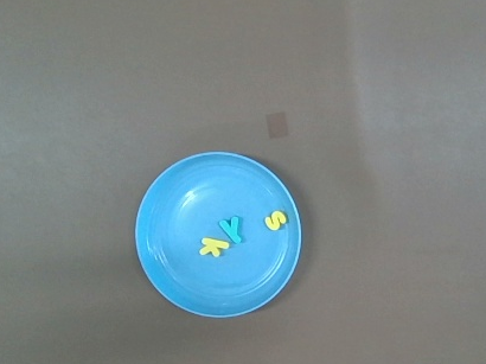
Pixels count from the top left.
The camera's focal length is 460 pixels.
depth of the blue plate @ (209, 189)
Give it in cm.

56.2 cm

Could you tell me whether the blue plate @ (209, 189) would fit into a gap 8 cm wide? (yes/no)

no

